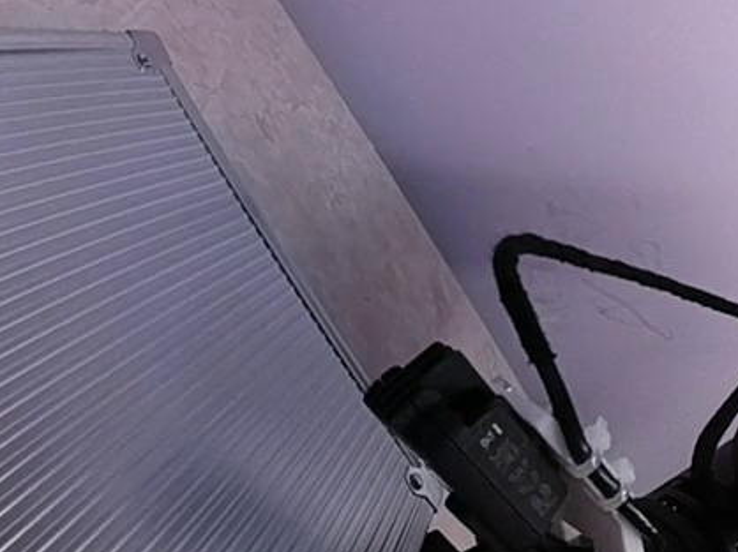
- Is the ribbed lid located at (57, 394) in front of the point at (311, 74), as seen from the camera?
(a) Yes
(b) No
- a
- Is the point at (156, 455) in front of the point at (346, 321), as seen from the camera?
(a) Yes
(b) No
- a
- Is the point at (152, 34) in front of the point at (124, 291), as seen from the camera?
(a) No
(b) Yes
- a
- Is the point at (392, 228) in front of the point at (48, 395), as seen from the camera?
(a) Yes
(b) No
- b
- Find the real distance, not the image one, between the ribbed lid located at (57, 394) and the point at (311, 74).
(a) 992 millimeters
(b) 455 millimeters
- b
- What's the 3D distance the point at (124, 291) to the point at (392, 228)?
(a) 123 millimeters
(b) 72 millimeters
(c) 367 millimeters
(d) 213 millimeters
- c
